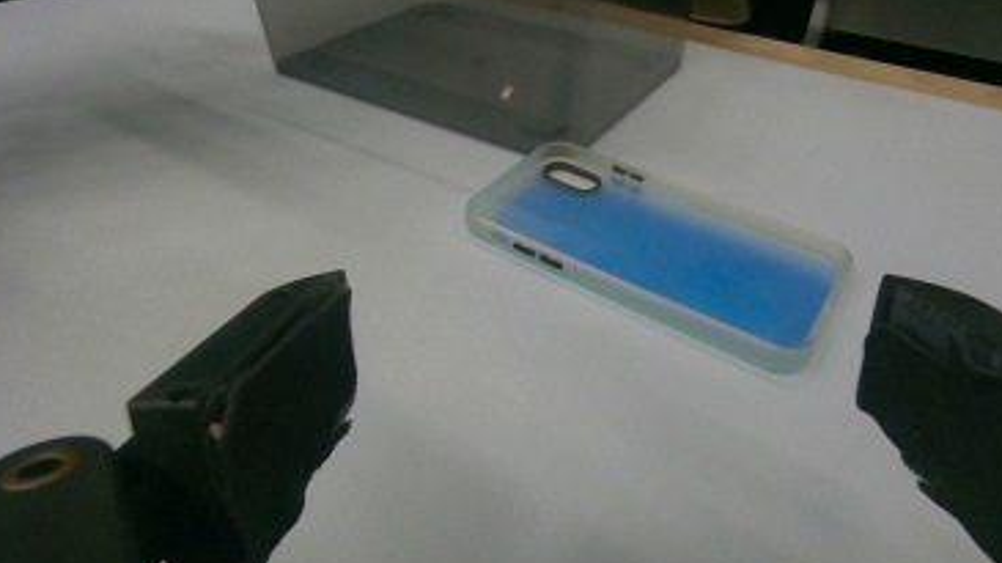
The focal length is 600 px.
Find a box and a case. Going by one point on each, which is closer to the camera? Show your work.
Box: pixel (462, 31), depth ≈ 28.0 cm
Case: pixel (734, 278), depth ≈ 23.2 cm
Comparison: 23.2 < 28.0
Closer to the camera: case
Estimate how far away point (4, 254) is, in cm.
24.1
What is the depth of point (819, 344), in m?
0.210
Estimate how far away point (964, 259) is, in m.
0.246
